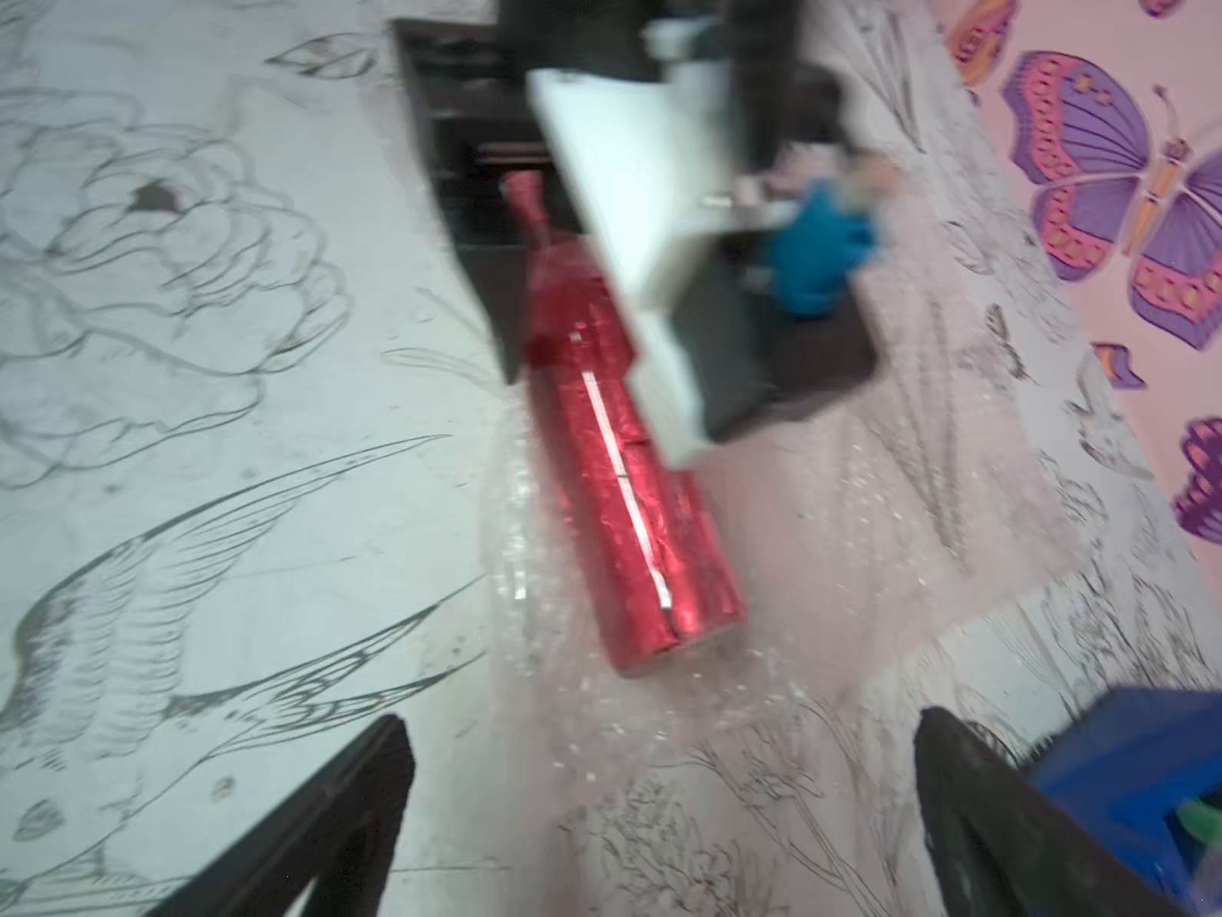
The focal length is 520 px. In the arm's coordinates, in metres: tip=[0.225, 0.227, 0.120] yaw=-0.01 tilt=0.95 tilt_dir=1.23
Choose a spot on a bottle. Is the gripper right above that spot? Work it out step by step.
Bottle: pixel (637, 510)
Going straight down, the gripper lands at: (536, 718)
Gap right in the image ≈ 0.017 m
Gap up in the image ≈ 0.062 m
Image right, in the arm's axes = (cos(yaw), sin(yaw)) = (cos(-0.01), sin(-0.01)) = (1.000, -0.010)
Image up, in the arm's axes = (-sin(yaw), cos(yaw)) = (0.010, 1.000)
Move = gap right × image right + gap up × image up = 0.017 × (1.000, -0.010) + 0.062 × (0.010, 1.000) = (0.018, 0.062) m
New position = tip + move = (0.225, 0.227) + (0.018, 0.062) = (0.243, 0.289) m
Length of the move = √(0.018² + 0.062²) = 0.065 m
Lined up (within 0.02 m)? 0.065 ≥ 0.02, so no
